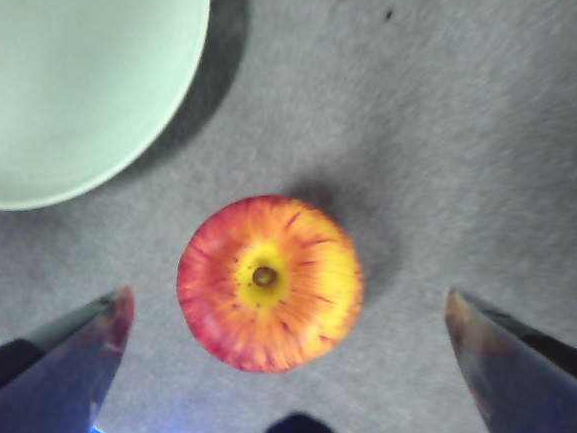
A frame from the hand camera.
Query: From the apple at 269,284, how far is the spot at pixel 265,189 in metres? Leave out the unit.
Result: 0.074
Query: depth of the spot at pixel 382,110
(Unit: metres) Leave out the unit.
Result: 0.220
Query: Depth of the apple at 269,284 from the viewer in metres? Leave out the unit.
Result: 0.164
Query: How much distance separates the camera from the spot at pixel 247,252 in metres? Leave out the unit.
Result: 0.164
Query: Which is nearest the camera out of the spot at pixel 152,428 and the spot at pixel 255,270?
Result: spot at pixel 255,270
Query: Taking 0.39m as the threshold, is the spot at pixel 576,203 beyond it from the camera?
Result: no
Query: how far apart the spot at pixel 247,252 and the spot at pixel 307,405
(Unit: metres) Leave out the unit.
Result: 0.098
